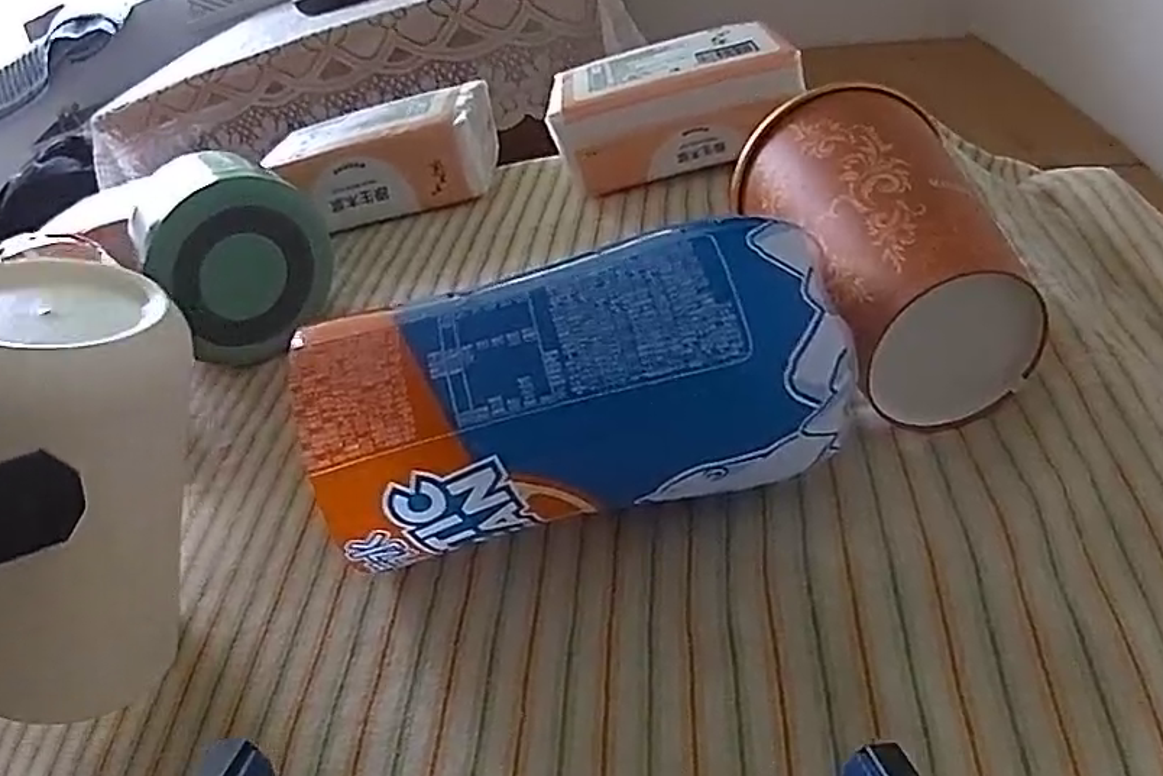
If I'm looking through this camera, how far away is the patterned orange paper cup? 7.4 inches
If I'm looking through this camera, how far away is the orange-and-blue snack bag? 7.4 inches
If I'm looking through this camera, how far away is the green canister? 12.3 inches
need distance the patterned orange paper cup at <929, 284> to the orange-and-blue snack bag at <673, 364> 2.6 inches
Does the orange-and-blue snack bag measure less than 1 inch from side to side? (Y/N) N
